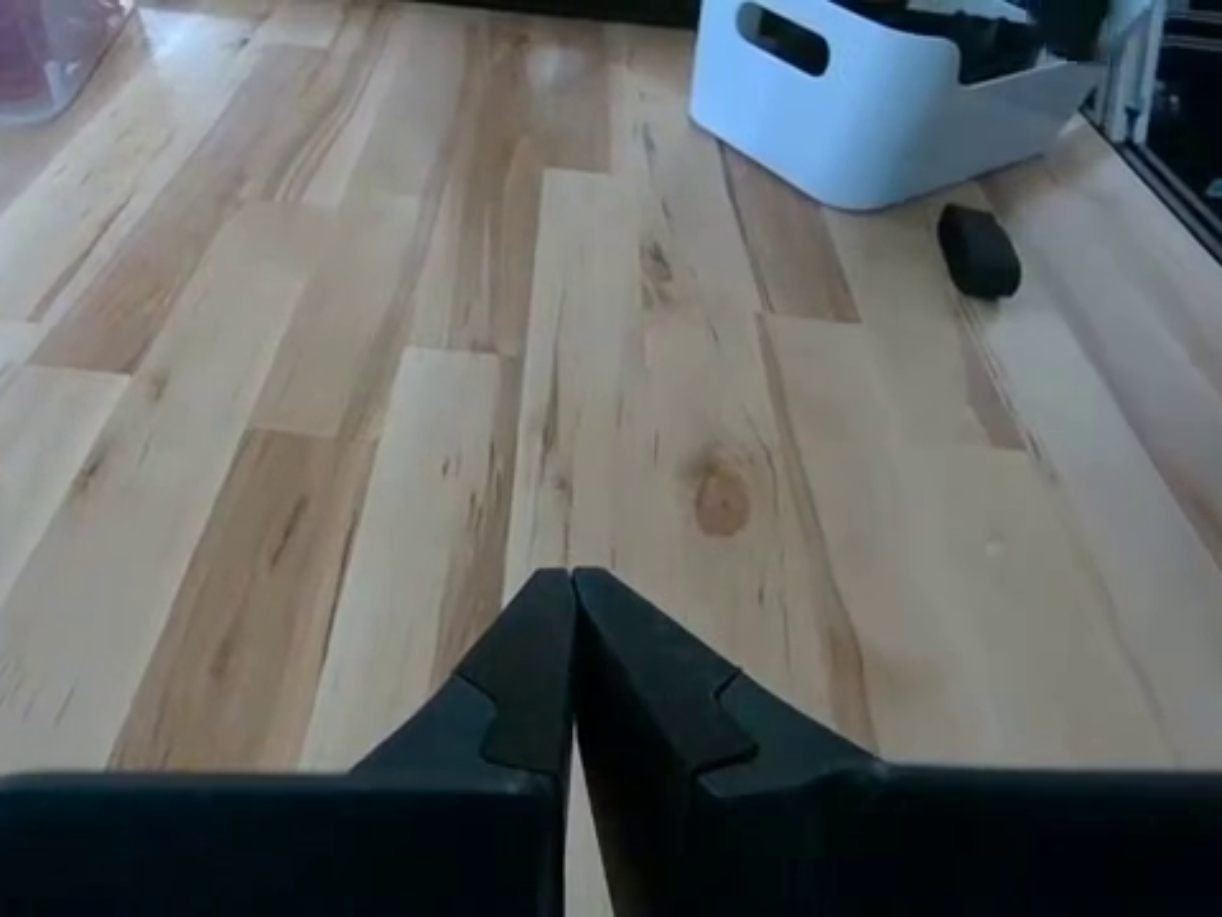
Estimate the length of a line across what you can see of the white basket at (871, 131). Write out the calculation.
Physical span ≈ 18.6 cm
Edges: (693, 71), (1037, 152)
Apparent span = √((1037 - 693)² + (152 - 71)²) = 353 px
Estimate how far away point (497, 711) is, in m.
0.066
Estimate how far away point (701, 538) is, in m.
0.248
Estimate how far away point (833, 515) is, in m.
0.257
